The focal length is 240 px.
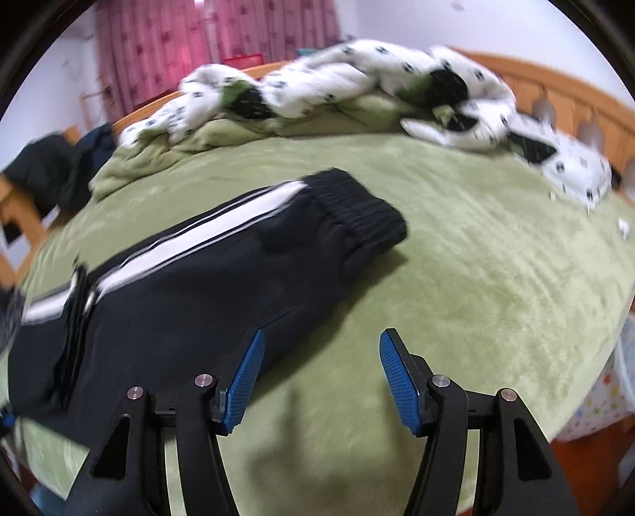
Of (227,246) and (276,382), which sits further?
(227,246)

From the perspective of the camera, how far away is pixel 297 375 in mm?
172

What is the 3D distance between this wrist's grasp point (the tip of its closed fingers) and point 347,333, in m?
0.07

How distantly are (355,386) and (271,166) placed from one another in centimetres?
44.2

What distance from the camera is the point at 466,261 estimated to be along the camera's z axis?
0.23 m

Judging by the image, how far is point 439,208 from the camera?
304 mm

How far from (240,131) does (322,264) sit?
2.075ft

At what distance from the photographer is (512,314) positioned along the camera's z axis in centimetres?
17.6

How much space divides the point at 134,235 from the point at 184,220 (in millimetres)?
121

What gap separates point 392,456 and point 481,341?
11.6cm

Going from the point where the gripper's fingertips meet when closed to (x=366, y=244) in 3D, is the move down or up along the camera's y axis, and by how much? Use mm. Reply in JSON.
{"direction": "up", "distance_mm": 57}

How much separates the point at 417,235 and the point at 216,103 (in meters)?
0.72

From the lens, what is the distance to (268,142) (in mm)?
609

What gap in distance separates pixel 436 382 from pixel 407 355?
20 millimetres

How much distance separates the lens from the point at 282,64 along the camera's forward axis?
73.6 cm

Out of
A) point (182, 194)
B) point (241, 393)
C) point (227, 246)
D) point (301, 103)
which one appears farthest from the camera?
point (301, 103)

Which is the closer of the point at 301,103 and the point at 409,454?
the point at 409,454

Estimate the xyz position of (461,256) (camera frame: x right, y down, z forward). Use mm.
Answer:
(152, -14, 235)

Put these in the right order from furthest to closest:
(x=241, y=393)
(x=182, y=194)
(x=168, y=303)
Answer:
1. (x=182, y=194)
2. (x=168, y=303)
3. (x=241, y=393)

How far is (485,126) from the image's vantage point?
0.43m

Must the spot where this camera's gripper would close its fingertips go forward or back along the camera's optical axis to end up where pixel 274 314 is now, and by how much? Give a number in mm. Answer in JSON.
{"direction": "forward", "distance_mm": 59}

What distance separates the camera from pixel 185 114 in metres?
0.55

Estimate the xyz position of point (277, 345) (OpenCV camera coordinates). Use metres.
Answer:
(-0.032, 0.055, 0.171)

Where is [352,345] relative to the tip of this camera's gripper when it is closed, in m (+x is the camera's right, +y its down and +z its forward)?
(0.023, 0.023, 0.055)

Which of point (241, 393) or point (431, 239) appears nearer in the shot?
point (241, 393)

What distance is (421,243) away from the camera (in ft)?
0.84

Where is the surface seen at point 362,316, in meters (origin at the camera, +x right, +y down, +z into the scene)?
(0.034, 0.039, 0.202)
